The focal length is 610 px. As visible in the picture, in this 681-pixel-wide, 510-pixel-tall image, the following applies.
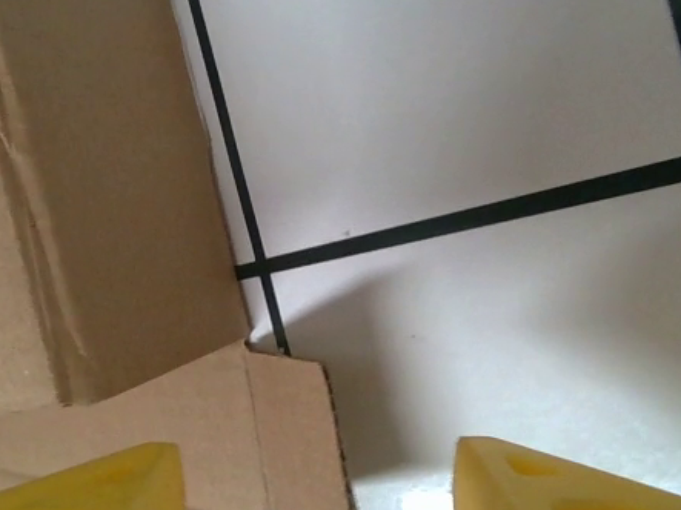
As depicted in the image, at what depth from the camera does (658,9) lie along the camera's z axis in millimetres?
95

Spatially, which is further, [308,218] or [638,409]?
[308,218]

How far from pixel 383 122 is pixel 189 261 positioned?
5.7 cm

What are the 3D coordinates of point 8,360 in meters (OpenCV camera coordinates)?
(-0.065, 0.021, 0.115)

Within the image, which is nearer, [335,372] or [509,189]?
[509,189]

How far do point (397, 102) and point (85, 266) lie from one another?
7.2 centimetres

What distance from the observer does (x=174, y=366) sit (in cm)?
13.7

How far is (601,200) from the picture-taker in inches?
4.11

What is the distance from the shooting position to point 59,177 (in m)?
0.12

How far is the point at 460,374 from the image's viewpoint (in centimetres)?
12.6

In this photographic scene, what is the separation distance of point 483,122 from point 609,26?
0.03m

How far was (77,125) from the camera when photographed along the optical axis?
0.12 m

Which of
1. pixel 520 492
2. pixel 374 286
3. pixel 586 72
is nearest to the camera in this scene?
pixel 520 492

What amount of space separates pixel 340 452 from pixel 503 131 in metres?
0.09

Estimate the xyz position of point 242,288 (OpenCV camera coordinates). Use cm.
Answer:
(-2.6, 0.9, 16.0)

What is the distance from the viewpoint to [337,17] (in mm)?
128

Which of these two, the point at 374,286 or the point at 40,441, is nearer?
the point at 374,286

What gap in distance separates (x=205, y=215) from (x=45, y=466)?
0.17 m

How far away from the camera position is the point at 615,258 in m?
0.10

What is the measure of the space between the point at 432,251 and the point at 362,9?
0.05 m

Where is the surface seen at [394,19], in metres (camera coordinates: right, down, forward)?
(0.011, -0.047, 0.120)

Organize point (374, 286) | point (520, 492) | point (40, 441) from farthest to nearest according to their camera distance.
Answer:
point (40, 441)
point (374, 286)
point (520, 492)

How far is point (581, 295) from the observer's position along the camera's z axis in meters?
0.11
